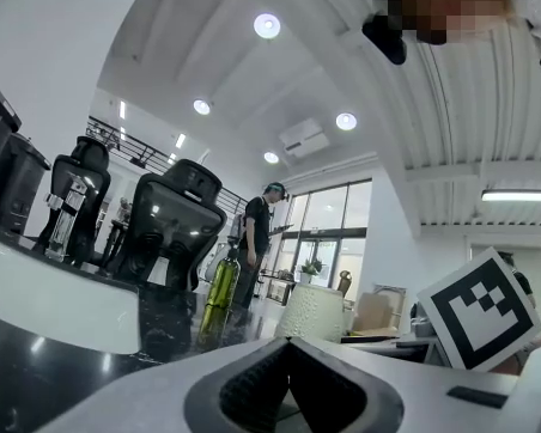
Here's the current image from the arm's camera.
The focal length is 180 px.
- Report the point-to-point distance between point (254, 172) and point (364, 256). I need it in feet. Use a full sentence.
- The real-world distance between point (254, 172) and point (364, 256) is approximately 15.1 ft.
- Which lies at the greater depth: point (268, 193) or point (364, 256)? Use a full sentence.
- Of point (268, 193) and point (364, 256), the more distant from the viewpoint is point (364, 256).
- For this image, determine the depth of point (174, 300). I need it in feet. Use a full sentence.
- The distance between the lens and point (174, 300) is 1.1 ft.
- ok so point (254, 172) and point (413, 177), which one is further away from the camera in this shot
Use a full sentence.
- Comparing how far point (254, 172) and point (413, 177) are from the camera, the farther is point (254, 172).
